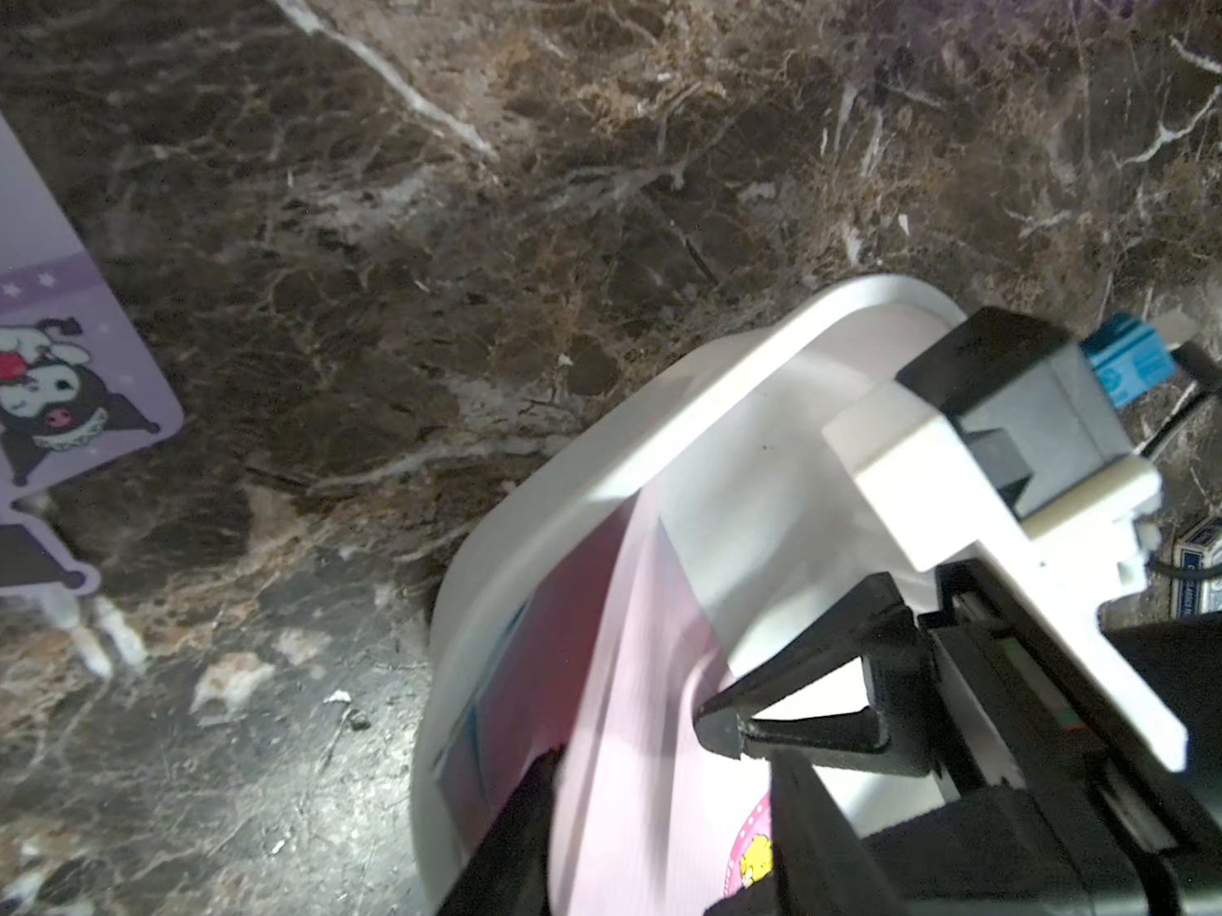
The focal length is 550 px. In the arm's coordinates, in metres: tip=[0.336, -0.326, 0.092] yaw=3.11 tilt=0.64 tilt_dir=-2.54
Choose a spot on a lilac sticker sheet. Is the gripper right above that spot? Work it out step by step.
Lilac sticker sheet: pixel (11, 367)
Going straight down, the gripper lands at: (527, 625)
Gap right in the image ≈ -0.096 m
Gap up in the image ≈ 0.066 m
Image right, in the arm's axes = (cos(yaw), sin(yaw)) = (cos(3.11), sin(3.11)) = (-1.000, 0.032)
Image up, in the arm's axes = (-sin(yaw), cos(yaw)) = (-0.032, -1.000)
Move = gap right × image right + gap up × image up = -0.096 × (-1.000, 0.032) + 0.066 × (-0.032, -1.000) = (0.094, -0.069) m
Target = tip + move = (0.336, -0.326) + (0.094, -0.069) = (0.430, -0.395) m
Length of the move = √(0.094² + (-0.069)²) = 0.117 m
Lined up (within 0.02 m)? 0.117 ≥ 0.02, so no
